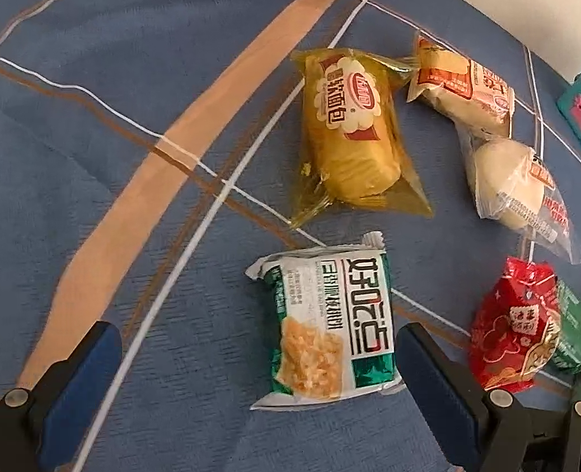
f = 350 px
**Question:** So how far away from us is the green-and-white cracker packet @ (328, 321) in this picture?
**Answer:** ~5.2 in

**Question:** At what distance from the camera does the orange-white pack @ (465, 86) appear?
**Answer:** ~7.5 in

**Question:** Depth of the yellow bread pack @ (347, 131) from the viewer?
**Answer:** ~5.6 in

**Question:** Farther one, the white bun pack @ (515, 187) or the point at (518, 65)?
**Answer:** The point at (518, 65)

